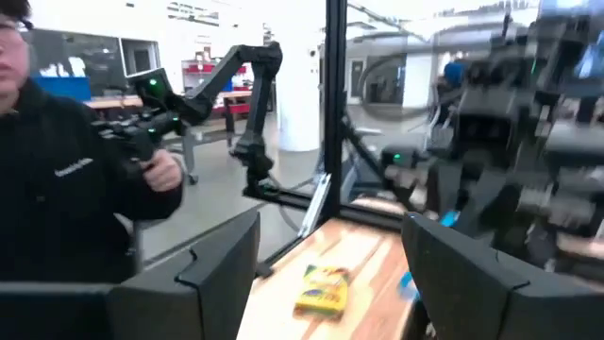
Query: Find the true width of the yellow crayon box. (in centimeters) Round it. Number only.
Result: 7
